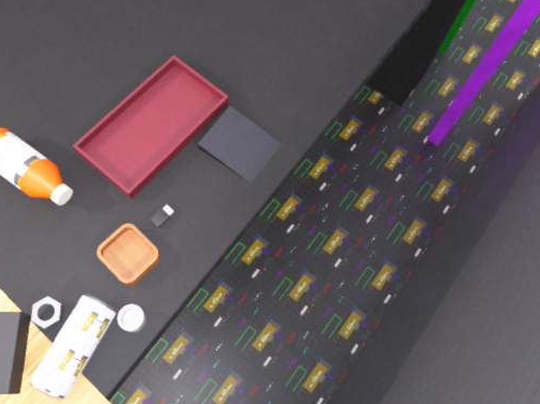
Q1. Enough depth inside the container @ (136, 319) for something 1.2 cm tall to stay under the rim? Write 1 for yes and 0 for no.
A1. 1

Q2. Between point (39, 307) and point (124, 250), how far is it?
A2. 14.0 cm

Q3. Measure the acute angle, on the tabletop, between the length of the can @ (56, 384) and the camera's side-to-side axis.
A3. 64°

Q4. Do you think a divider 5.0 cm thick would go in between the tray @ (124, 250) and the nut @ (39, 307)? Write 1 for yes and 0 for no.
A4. 1

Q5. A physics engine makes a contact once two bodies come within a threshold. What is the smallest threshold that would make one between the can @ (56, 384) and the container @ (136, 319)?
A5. 0.5 cm

